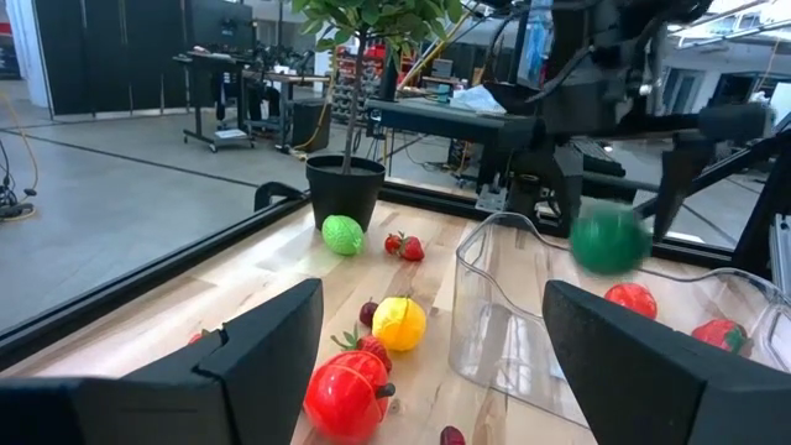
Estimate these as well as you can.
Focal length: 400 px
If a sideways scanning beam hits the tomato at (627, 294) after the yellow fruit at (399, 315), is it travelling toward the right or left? right
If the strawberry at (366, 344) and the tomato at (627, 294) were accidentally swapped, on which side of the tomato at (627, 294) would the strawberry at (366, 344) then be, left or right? right
